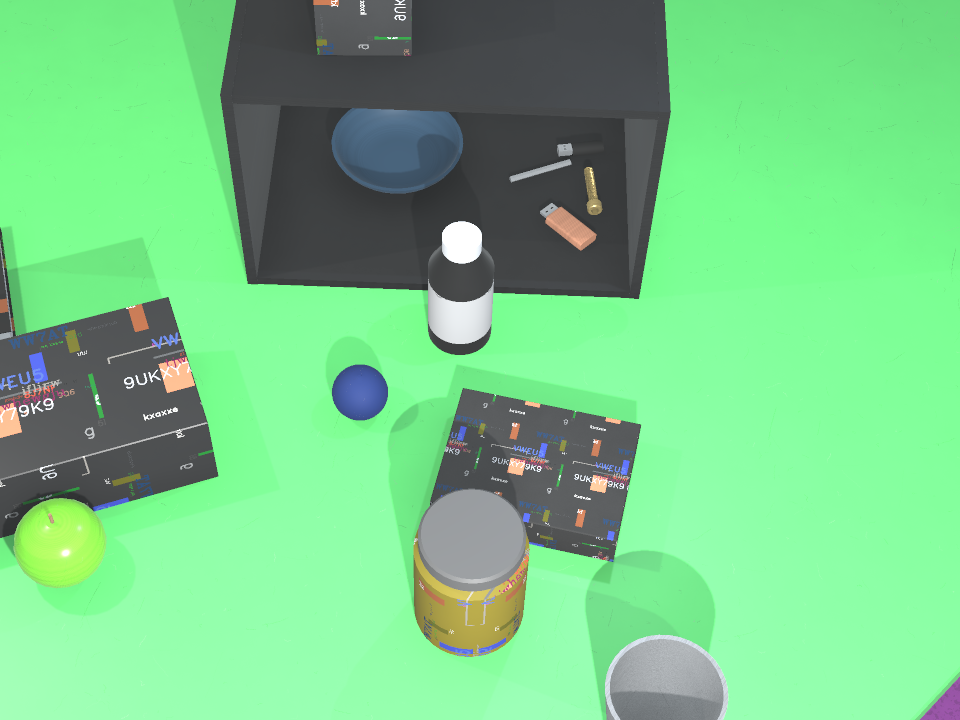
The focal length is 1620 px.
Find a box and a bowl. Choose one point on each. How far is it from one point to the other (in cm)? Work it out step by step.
Box: pixel (544, 468), depth ≈ 118.9 cm
Bowl: pixel (397, 148), depth ≈ 139.7 cm
Offset in the image plane ≈ 28.7 cm
Depth offset = 139.7 − 118.9 = 20.8 cm
Distance = √(offset in the image plane² + depth offset²) = √(28.7² + 20.8²) = 35.4 cm
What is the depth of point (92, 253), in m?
1.34
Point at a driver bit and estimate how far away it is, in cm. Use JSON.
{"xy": [540, 170], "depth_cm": 138.6}
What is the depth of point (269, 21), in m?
1.19
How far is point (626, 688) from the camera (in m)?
1.06
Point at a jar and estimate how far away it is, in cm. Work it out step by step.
Location: (470, 572)
Edge pixels: (414, 573), (527, 573)
Apparent span = 527 − 414 = 113 px
Actual span ≈ 7.4 cm
Depth = focal length × actual span / apparent span = 1620 × 7.4 / 113 = 106.1 cm
